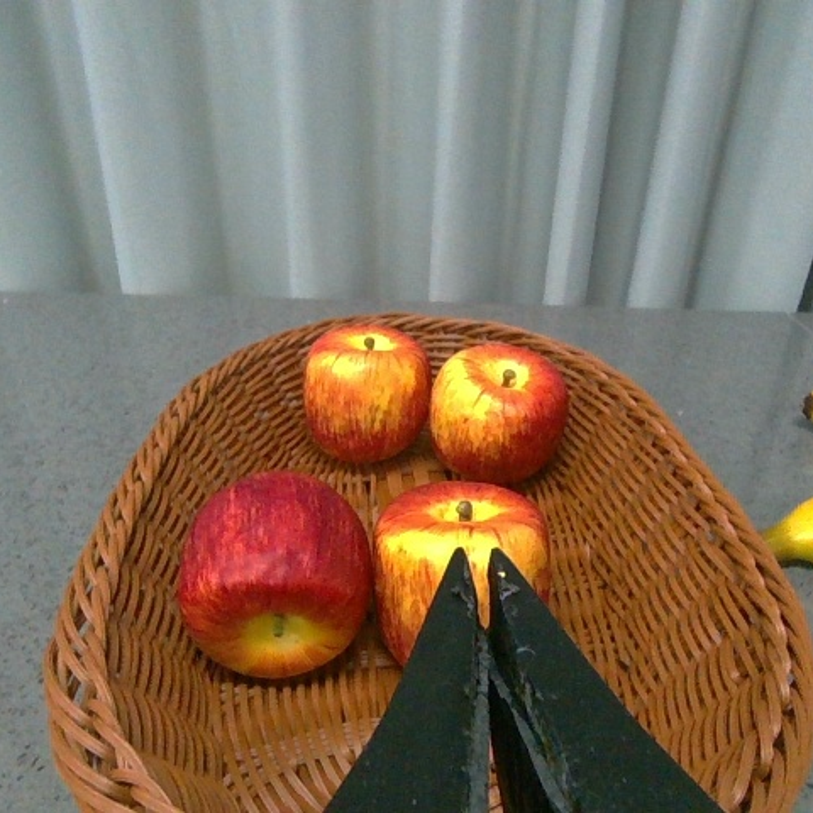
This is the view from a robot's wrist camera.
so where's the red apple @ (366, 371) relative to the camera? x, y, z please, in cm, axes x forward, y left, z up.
[34.5, 1.8, 2.3]
